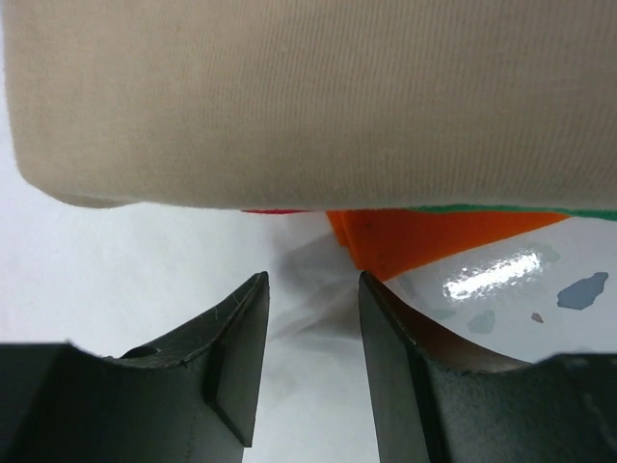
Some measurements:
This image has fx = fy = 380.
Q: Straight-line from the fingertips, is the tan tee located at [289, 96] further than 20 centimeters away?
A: No.
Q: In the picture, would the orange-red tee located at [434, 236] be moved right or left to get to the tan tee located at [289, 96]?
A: Left.
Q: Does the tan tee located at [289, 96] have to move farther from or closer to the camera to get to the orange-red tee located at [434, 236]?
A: Farther.
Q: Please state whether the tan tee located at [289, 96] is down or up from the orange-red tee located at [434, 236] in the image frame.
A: Up.
